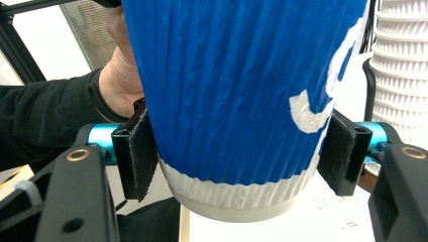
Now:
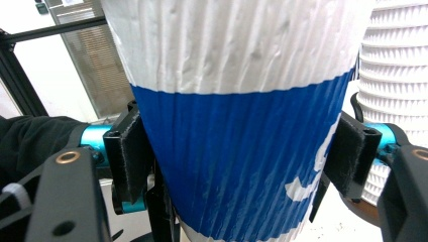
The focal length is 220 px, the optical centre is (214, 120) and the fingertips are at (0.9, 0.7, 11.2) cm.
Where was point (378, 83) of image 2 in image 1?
[393, 44]
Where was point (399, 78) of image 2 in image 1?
[415, 36]
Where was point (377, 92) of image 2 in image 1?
[392, 54]
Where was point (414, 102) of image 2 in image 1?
out of view
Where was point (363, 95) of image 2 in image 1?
[377, 58]
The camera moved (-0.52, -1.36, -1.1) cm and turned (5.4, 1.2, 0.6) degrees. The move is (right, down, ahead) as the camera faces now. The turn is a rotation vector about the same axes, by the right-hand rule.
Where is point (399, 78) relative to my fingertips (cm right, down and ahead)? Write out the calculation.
Same point in image 1: (415, 36)
Lens distortion: small
With the camera's turn undone = (415, 36) rotated by (-5.4, -1.2, -0.6) degrees = (400, 58)
Disparity in y = 58 - 78 = -20 px
Pixels from centre = 58 - 120 = -62 px
Depth = (focal length * move down - pixels from centre * move ahead) / disparity = (220 * (-1.36) - (-62) * (-1.1)) / (-20) = (-299.2 - 68.2) / (-20) = -367.4 / (-20) = 18.4 cm
Right of the camera: about 15.6 cm
Down from the camera: about -3.6 cm
From the fingertips = (right, down, depth) - fingertips = (15.6, -3.6, 18.4) - (0.9, 0.7, 11.2) = (14.7, -4.3, 7.2) cm
Between the fingers? no
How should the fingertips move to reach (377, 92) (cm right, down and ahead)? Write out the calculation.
Same point in image 1: (392, 54)
Lens distortion: small
With the camera's turn undone = (392, 54) rotated by (-5.4, -1.2, -0.6) degrees = (380, 75)
Disparity in y = 75 - 92 = -17 px
Pixels from centre = 75 - 120 = -45 px
Depth = (focal length * move down - pixels from centre * move ahead) / disparity = (220 * (-1.36) - (-45) * (-1.1)) / (-17) = (-299.2 - 49.5) / (-17) = -348.7 / (-17) = 20.5 cm
Right of the camera = (x - centre x) * depth / focal length = (377 - 214) * 20.5 / 220 = 15.2 cm
Down from the camera = (y - centre y) * depth / focal length = (92 - 120) * 20.5 / 220 = -2.6 cm
From the fingertips = (right, down, depth) - fingertips = (15.2, -2.6, 20.5) - (0.9, 0.7, 11.2) = (14.3, -3.3, 9.3) cm
Between the fingers? no
